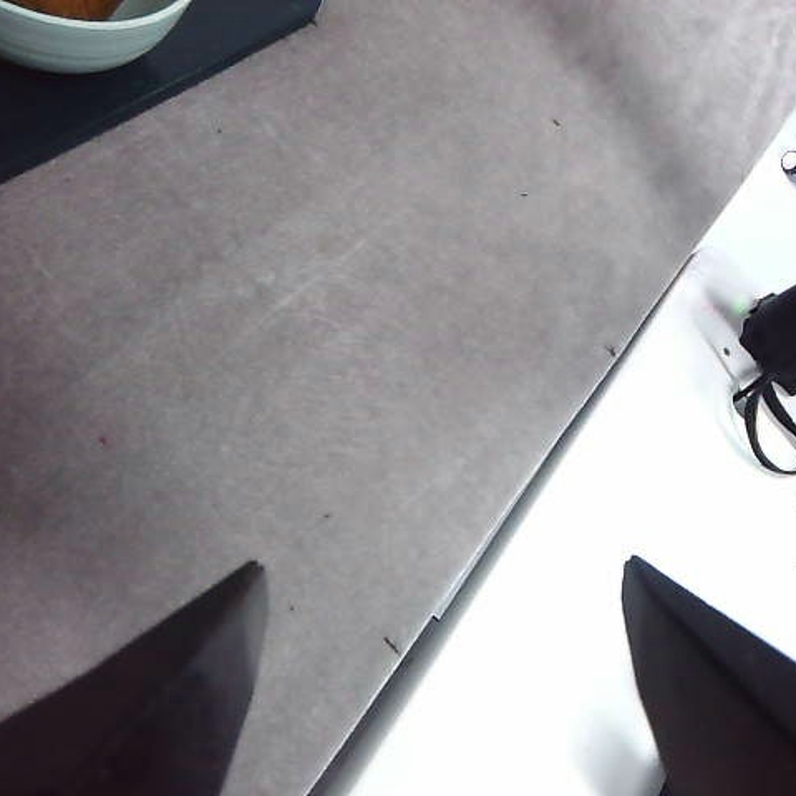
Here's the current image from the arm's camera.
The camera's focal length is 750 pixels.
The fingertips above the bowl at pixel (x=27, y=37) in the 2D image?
No.
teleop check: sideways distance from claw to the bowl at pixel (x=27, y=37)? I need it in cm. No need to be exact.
It comes to 16 centimeters left.
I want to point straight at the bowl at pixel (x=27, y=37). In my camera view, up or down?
Camera frame says up.
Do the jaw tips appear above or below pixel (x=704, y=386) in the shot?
In the shot, the jaw tips are below pixel (x=704, y=386).
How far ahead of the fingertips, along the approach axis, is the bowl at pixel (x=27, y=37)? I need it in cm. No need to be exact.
20 centimeters along the approach axis.
